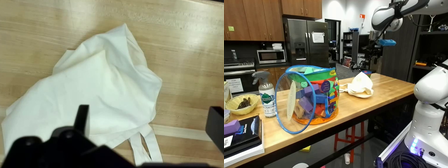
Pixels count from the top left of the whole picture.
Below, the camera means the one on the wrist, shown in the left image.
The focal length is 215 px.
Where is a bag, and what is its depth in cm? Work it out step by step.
Position in the image: (98, 92)
Edge pixels: (23, 95), (158, 94)
Span in pixels = √((158 − 23)² + (95 − 94)²) = 135 px
Physical span ≈ 22.7 cm
Distance = focal length × physical span / span in pixels = 215 × 22.7 / 135 = 36.2 cm
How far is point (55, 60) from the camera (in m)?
0.410
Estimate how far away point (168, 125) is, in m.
0.476
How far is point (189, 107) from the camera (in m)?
0.460
